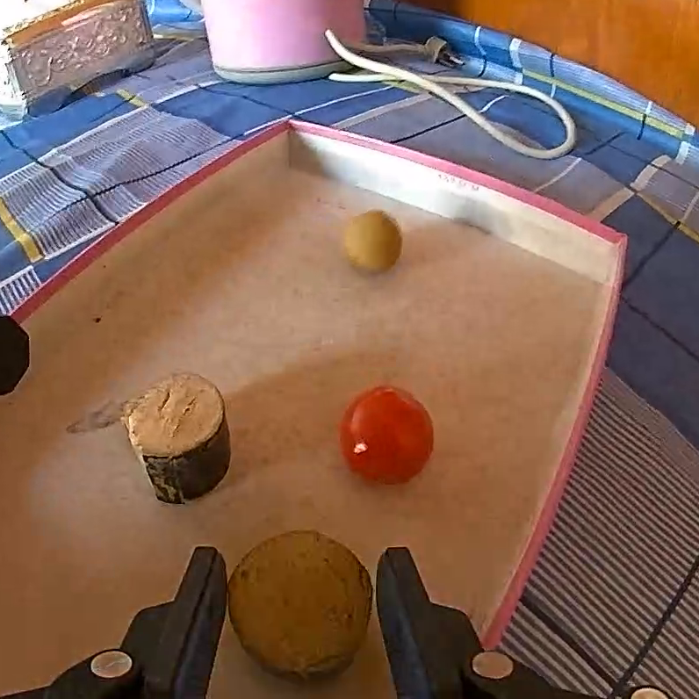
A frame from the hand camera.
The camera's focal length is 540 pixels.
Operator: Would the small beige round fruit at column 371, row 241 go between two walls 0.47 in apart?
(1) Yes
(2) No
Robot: (2)
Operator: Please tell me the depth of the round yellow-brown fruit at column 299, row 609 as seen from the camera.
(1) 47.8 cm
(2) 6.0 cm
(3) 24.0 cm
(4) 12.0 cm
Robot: (4)
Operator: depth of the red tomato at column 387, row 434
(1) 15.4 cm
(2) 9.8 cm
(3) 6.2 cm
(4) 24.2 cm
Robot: (1)
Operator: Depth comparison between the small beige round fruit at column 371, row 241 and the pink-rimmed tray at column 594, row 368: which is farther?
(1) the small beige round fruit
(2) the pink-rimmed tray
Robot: (1)
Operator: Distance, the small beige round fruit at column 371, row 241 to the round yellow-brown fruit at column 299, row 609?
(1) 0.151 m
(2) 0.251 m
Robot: (1)
